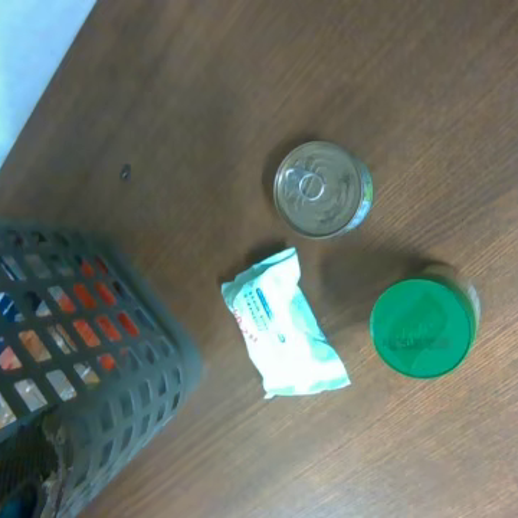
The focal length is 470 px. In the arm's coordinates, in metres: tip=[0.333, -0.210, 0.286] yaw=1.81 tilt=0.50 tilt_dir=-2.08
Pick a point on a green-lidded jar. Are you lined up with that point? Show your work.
Green-lidded jar: pixel (425, 317)
Spot straight below the gripper: (441, 284)
Offset right in the picture: about -0.009 m
Offset up in the picture: about -0.021 m
Picture right, in the arm's axes = (cos(yaw), sin(yaw)) = (cos(1.81), sin(1.81)) = (-0.237, 0.972)
Picture up, in the arm's axes = (-sin(yaw), cos(yaw)) = (-0.972, -0.237)
Move = offset right * picture right + offset up * picture up = -0.009 * (-0.237, 0.972) + (-0.021) * (-0.972, -0.237) = (0.023, -0.004) m
New position = tip + move = (0.333, -0.210) + (0.023, -0.004) = (0.356, -0.214) m
Length of the move = sqrt(0.023^2 + (-0.004)^2) = 0.023 m
Lined up (within 0.02 m)? 0.023 >= 0.02, so no
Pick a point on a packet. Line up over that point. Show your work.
Packet: pixel (294, 357)
Spot straight below the gripper: (441, 284)
Offset right in the picture: about -0.120 m
Offset up in the picture: about -0.074 m
Picture right, in the arm's axes = (cos(yaw), sin(yaw)) = (cos(1.81), sin(1.81)) = (-0.237, 0.972)
Picture up, in the arm's axes = (-sin(yaw), cos(yaw)) = (-0.972, -0.237)
Move = offset right * picture right + offset up * picture up = -0.120 * (-0.237, 0.972) + (-0.074) * (-0.972, -0.237) = (0.100, -0.099) m
New position = tip + move = (0.333, -0.210) + (0.100, -0.099) = (0.433, -0.309) m
Length of the move = sqrt(0.100^2 + (-0.099)^2) = 0.141 m
Lined up to begin with (within 0.02 m)? 0.141 >= 0.02, so no
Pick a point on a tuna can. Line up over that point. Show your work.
Tuna can: pixel (323, 182)
Spot straight below the gripper: (441, 284)
Offset right in the picture: about -0.098 m
Offset up in the picture: about 0.068 m
Picture right, in the arm's axes = (cos(yaw), sin(yaw)) = (cos(1.81), sin(1.81)) = (-0.237, 0.972)
Picture up, in the arm's axes = (-sin(yaw), cos(yaw)) = (-0.972, -0.237)
Move = offset right * picture right + offset up * picture up = -0.098 * (-0.237, 0.972) + 0.068 * (-0.972, -0.237) = (-0.043, -0.111) m
New position = tip + move = (0.333, -0.210) + (-0.043, -0.111) = (0.290, -0.321) m
Length of the move = sqrt((-0.043)^2 + (-0.111)^2) = 0.119 m
Lined up to begin with (within 0.02 m)? 0.119 >= 0.02, so no
